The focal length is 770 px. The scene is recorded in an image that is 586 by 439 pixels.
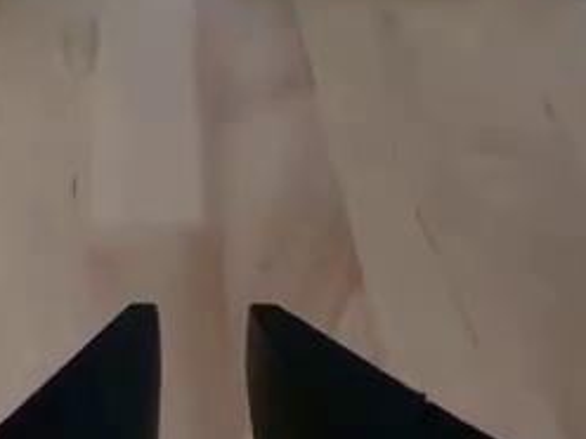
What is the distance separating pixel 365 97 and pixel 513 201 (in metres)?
0.073

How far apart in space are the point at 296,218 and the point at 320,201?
13 millimetres

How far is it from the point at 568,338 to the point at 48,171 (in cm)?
18.5

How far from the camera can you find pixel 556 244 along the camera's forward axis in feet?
0.942

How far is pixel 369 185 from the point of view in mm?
295

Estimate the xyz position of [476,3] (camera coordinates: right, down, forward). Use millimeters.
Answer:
(85, -104, 389)

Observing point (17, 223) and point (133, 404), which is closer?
point (133, 404)

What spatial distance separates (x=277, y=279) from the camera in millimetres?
258

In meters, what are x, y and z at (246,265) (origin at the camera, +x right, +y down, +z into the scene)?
(-0.016, 0.016, 0.260)

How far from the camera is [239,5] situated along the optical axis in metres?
0.365

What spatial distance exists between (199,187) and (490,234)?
10.3cm

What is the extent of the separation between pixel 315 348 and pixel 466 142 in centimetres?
24.0

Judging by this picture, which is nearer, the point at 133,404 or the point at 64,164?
the point at 133,404

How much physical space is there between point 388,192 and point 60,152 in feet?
0.407

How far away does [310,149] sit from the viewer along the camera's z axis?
0.303m

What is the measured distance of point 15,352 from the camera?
22.4 centimetres

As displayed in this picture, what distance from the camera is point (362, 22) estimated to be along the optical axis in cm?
36.7

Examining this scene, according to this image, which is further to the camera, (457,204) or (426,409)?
(457,204)

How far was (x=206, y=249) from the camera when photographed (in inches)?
10.32

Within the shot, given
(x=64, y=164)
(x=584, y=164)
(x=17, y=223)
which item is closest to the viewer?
(x=17, y=223)

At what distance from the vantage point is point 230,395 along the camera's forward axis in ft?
0.743

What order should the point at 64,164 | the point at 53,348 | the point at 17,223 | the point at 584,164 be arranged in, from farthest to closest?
the point at 584,164, the point at 64,164, the point at 17,223, the point at 53,348

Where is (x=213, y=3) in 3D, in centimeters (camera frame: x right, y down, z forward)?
(-3.9, -10.3, 36.5)
